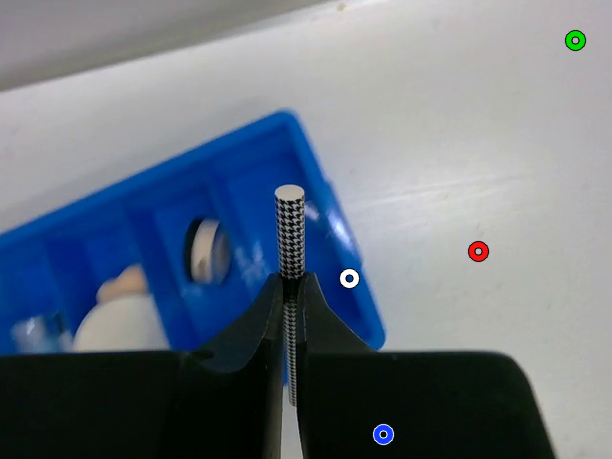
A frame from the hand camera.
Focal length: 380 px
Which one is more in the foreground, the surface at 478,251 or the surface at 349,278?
the surface at 349,278
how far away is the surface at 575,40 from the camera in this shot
35.6 cm
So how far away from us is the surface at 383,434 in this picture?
3.0 cm
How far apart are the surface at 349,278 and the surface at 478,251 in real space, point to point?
14.7 cm
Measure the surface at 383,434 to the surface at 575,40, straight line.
45.7 cm
